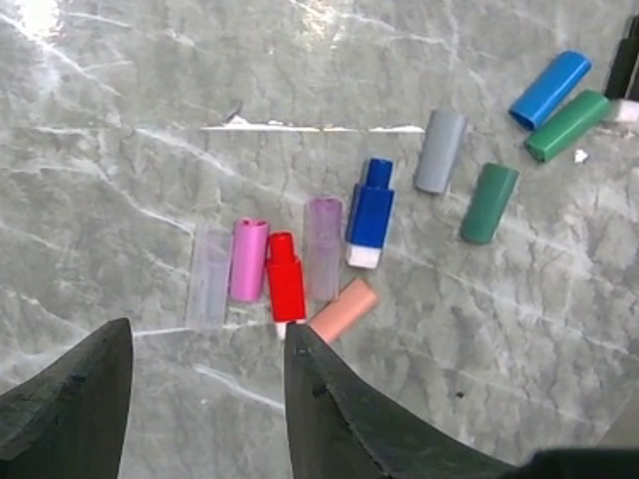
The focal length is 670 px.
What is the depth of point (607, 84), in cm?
25.4
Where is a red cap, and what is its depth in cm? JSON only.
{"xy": [286, 267], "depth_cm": 25.5}
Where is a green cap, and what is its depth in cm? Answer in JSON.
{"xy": [587, 109], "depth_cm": 24.6}
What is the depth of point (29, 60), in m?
0.243
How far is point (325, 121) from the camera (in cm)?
25.3
